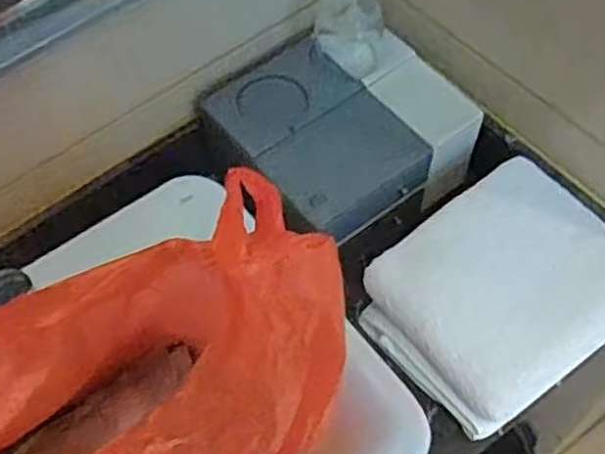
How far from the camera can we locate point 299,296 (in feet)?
1.624

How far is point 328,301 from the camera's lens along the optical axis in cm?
51.9

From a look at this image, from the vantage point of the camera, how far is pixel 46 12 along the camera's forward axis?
2.450 feet

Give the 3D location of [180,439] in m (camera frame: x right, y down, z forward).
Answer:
(-0.088, 0.154, 0.499)

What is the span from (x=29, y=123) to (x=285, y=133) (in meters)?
0.284

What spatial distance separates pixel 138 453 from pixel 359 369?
0.923ft

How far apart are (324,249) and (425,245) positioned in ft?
1.085

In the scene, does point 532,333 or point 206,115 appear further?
point 206,115

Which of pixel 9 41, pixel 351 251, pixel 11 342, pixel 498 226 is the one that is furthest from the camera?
pixel 351 251

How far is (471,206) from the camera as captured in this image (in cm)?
83.1

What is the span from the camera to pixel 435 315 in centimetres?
77.8

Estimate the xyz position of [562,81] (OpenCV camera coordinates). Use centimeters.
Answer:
(27.9, -15.3, 81.3)

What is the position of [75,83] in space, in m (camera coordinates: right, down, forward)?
(-0.248, -0.154, 0.801)

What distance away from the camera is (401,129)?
86.5cm

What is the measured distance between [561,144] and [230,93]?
390 mm

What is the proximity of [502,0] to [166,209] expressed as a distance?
17.46 inches

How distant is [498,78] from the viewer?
0.877 m

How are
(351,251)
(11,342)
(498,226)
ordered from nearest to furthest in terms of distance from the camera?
1. (11,342)
2. (498,226)
3. (351,251)

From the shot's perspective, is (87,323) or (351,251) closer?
(87,323)

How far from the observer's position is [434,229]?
2.671 feet

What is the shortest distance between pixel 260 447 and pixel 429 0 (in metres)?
0.598

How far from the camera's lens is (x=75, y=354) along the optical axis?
64.8cm
